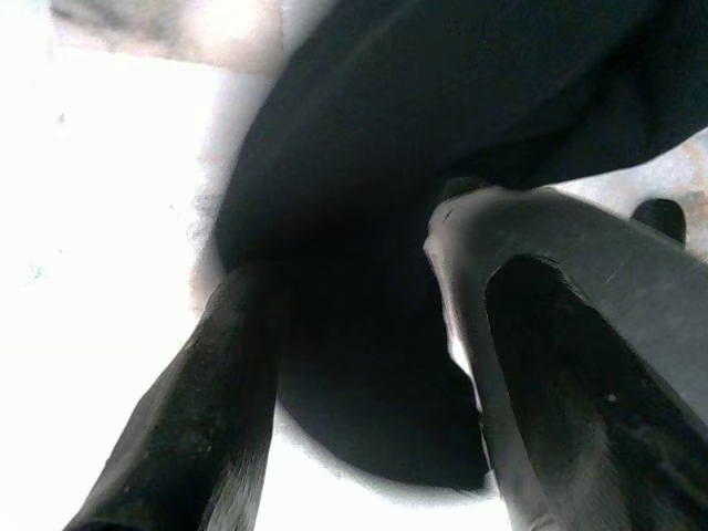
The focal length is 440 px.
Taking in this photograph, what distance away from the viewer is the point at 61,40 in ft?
1.887

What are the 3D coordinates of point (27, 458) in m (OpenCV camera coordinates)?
(-0.474, 0.274, 0.644)

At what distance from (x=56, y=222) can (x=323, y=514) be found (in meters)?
0.543

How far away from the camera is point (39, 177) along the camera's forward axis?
23.58 inches

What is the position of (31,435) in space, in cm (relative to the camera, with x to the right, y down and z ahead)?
(-46.5, 24.0, 64.1)

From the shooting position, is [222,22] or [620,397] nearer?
[620,397]

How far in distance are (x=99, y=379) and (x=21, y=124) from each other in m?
0.362

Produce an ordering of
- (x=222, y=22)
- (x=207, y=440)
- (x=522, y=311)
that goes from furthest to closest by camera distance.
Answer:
(x=222, y=22) > (x=522, y=311) > (x=207, y=440)

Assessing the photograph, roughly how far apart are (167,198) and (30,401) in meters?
0.359

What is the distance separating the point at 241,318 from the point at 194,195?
21.97 inches

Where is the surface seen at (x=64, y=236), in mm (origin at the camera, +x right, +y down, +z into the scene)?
(-395, -45, 604)

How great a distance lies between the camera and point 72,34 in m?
0.573

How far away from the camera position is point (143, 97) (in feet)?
1.891

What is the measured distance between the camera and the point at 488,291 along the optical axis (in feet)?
0.323

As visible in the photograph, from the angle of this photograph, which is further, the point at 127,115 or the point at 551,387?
the point at 127,115

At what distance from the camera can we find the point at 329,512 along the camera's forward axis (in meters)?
0.610

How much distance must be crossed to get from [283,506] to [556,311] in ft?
2.107

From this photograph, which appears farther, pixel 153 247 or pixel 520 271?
pixel 153 247

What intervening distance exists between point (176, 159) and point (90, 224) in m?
0.151

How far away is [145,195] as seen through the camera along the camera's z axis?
1.935 feet

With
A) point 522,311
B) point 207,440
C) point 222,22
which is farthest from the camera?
point 222,22

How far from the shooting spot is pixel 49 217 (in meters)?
0.604

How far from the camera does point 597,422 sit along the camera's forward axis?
5.9 centimetres
